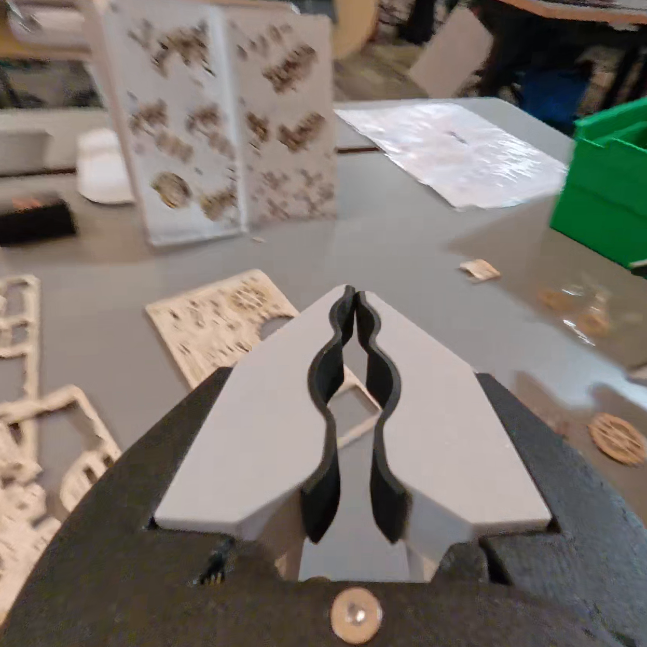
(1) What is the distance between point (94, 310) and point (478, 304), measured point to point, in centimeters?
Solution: 28.9 cm.
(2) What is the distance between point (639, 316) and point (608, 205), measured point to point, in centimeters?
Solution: 11.0 cm.
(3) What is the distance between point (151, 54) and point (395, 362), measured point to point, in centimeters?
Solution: 31.9 cm.
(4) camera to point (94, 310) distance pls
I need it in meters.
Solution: 0.315 m.
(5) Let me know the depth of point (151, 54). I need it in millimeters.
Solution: 309 mm.
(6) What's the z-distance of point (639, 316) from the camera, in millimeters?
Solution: 328 mm.
